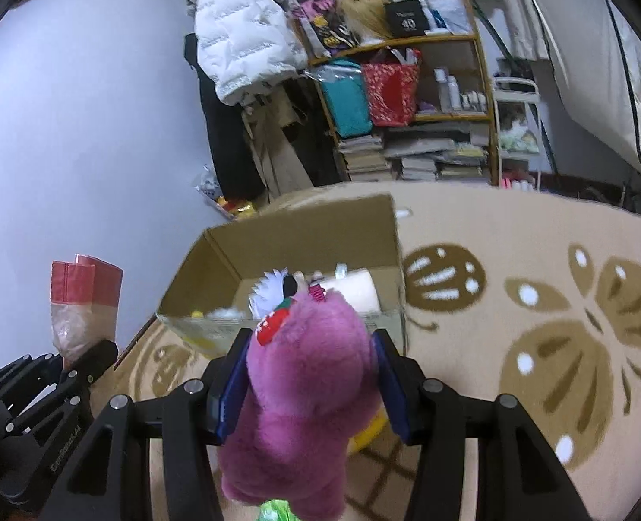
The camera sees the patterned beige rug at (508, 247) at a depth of 30 centimeters.
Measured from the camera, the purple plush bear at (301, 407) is 8 centimeters away.
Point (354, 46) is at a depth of 81 centimeters.
